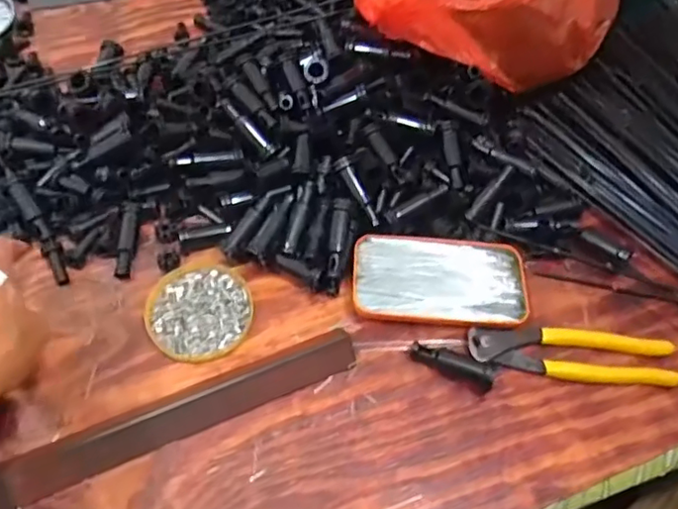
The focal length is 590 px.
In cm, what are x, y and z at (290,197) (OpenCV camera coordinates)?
(-4.3, -5.1, 52.3)

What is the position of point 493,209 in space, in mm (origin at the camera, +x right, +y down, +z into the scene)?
(142, -42, 546)

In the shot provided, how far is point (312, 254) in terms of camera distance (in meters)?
0.49

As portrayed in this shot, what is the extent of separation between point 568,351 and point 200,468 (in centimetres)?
29.9

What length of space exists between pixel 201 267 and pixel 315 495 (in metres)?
0.21

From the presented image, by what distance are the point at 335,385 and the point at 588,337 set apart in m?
0.21

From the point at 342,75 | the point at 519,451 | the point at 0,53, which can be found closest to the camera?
the point at 519,451

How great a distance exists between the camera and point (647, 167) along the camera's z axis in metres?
0.58

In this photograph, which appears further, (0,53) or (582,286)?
(0,53)

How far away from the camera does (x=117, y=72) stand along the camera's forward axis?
634 mm

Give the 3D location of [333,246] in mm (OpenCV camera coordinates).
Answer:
(-5, -7, 492)

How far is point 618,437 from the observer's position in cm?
46.7

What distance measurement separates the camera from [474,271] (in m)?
0.52

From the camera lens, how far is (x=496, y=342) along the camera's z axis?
48.1 centimetres

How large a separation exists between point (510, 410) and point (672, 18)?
47.3cm

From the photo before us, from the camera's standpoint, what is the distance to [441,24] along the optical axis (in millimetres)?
543

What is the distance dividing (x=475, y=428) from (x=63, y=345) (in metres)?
0.32

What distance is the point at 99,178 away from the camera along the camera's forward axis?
1.721 ft

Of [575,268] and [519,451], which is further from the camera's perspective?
[575,268]

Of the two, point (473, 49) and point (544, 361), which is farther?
point (473, 49)

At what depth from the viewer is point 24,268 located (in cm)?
49.3

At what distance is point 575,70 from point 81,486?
0.58 m

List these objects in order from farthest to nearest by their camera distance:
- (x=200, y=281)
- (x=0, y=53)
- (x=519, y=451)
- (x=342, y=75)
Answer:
(x=0, y=53) > (x=342, y=75) > (x=200, y=281) > (x=519, y=451)
